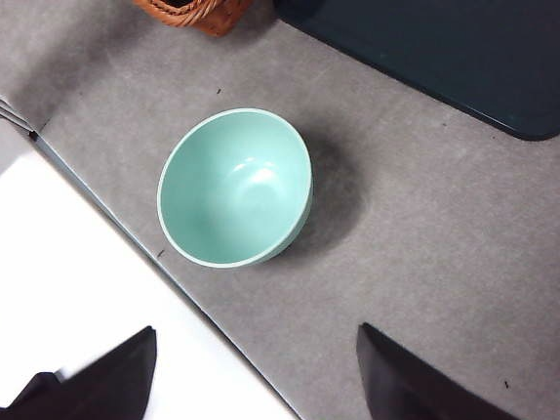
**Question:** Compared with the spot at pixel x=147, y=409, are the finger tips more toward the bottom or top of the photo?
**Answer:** The finger tips are nearer the top of the photo than the spot at pixel x=147, y=409.

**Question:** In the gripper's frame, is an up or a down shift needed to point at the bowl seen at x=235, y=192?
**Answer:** Move the gripper down.

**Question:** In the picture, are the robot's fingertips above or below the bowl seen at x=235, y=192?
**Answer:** In the picture, the robot's fingertips are below the bowl seen at x=235, y=192.

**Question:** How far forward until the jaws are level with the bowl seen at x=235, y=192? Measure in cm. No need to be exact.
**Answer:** Close to 25 cm.

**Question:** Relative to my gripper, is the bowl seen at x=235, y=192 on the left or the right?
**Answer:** Going by the photo, left.

